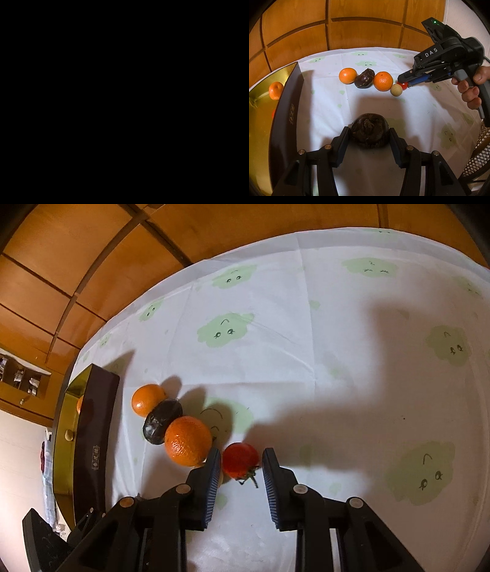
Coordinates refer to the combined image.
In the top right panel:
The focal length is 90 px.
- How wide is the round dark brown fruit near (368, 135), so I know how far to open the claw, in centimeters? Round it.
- 5cm
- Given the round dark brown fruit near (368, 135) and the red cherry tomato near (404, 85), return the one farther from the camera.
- The red cherry tomato
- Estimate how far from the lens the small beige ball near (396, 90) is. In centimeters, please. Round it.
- 17cm
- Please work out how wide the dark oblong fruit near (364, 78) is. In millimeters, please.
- 29mm
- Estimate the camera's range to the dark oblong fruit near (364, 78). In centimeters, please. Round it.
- 16cm
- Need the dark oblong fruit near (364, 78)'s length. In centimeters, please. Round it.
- 5cm
